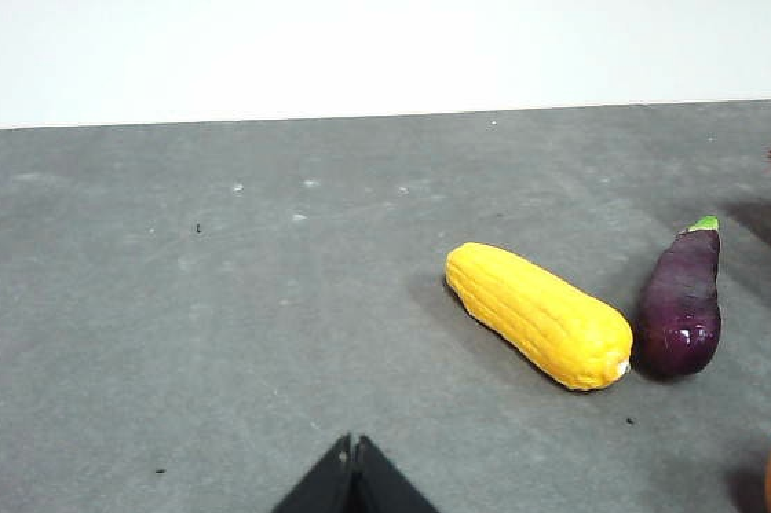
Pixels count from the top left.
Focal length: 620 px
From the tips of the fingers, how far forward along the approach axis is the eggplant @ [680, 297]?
19.5 cm
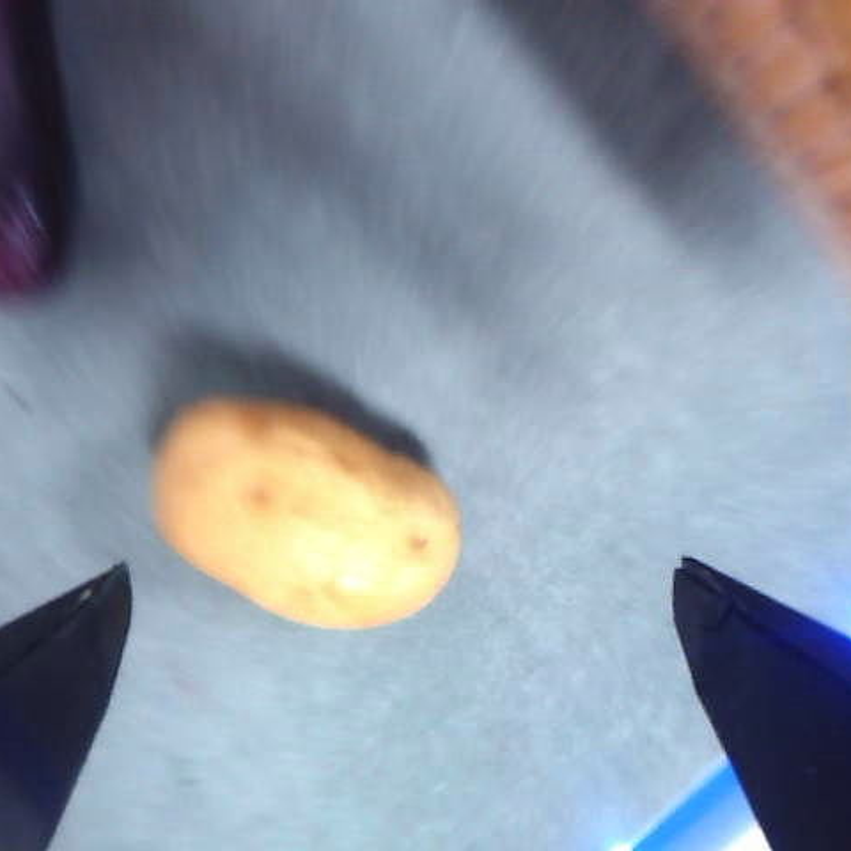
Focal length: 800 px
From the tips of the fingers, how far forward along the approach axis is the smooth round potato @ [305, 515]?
8.3 cm
